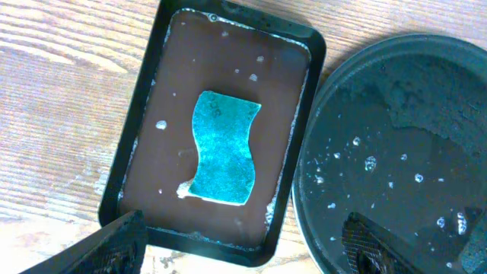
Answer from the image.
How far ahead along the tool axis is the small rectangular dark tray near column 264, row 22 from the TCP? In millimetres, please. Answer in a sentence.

The remaining forward travel before the fingers are even with the small rectangular dark tray near column 264, row 22 is 245 mm.

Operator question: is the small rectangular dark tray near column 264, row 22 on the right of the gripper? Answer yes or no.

yes

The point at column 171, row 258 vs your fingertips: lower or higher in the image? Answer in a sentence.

In the image, the point at column 171, row 258 appears lower than the fingertips.

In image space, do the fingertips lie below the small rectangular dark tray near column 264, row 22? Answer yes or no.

Yes.

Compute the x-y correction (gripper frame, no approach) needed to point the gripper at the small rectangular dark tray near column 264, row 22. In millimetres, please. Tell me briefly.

It's 21 mm right and 66 mm up.

